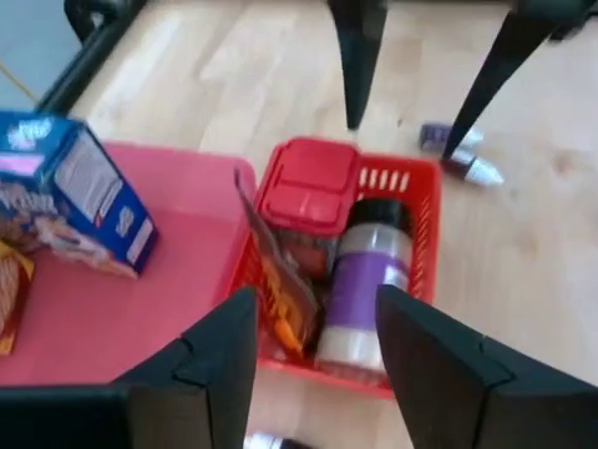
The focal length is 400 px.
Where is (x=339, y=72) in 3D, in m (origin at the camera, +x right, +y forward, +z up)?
(0.040, 0.407, 0.151)

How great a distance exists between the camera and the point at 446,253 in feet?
0.974

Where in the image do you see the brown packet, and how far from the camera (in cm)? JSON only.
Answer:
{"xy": [285, 277], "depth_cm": 17.3}

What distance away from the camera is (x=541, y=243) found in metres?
0.296

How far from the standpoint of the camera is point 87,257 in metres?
0.286

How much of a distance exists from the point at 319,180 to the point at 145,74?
30.1 centimetres

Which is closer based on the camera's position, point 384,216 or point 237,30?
point 384,216

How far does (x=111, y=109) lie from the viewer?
1.332 ft

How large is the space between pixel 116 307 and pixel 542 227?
0.318 meters

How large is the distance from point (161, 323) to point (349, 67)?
0.686ft

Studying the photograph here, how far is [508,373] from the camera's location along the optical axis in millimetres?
62

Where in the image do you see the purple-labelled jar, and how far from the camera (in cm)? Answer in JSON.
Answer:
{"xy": [364, 271], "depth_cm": 24.1}

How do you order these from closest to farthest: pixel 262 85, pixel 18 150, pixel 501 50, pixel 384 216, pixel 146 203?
pixel 501 50 → pixel 18 150 → pixel 384 216 → pixel 146 203 → pixel 262 85

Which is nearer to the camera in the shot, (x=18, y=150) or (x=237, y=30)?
(x=18, y=150)

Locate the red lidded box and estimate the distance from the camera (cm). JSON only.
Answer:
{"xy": [308, 198], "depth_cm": 22.6}

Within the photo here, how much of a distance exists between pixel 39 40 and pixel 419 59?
7.361 ft

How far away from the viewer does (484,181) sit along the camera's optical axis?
31.6 centimetres

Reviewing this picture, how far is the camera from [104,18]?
1.517 feet

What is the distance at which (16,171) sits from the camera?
0.204 metres

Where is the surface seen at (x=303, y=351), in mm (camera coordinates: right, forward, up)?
(2, 231, -73)
